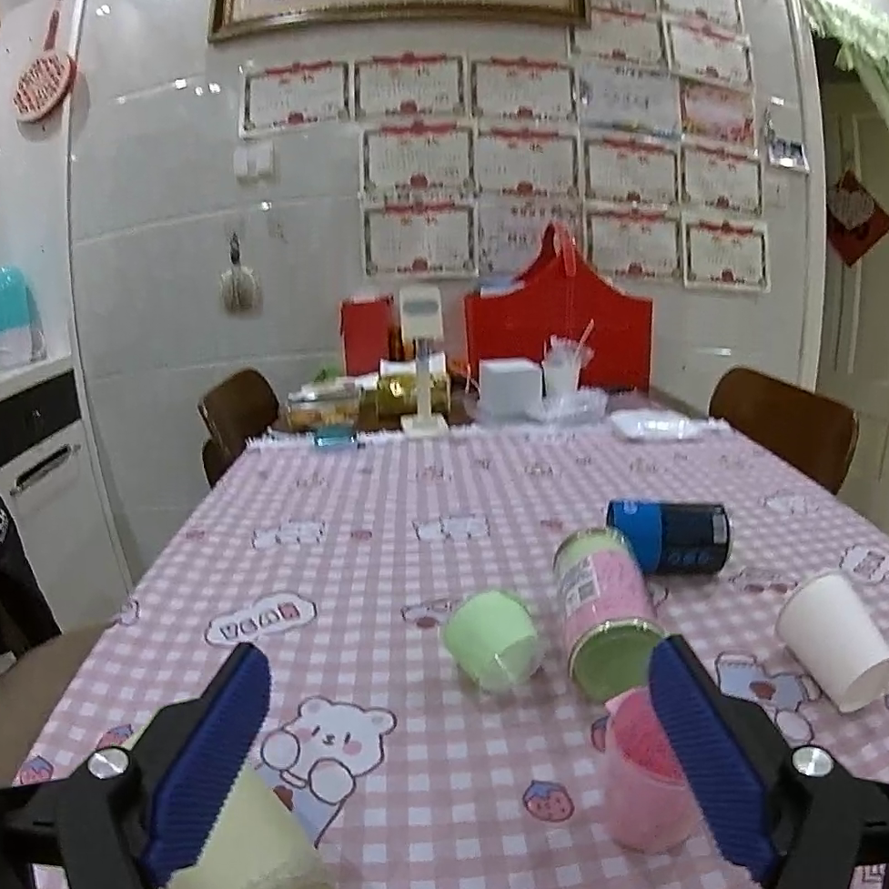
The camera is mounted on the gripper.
will need to grip the green cup @ [494, 641], how wide is it
A. 11.1 centimeters
B. 5.8 centimeters
B
Need the farther of the pale yellow cup @ [248, 877] and the green cup @ [494, 641] from the camera.
A. the green cup
B. the pale yellow cup
A
I want the one farther from the camera, the blue can @ [671, 536] or the pink-green canister @ [603, 613].
A. the blue can
B. the pink-green canister
A
Checking: how far is the white paper cup @ [835, 641] from my camera right now?
A. 53.5 centimeters
B. 30.7 centimeters
C. 17.6 centimeters
B
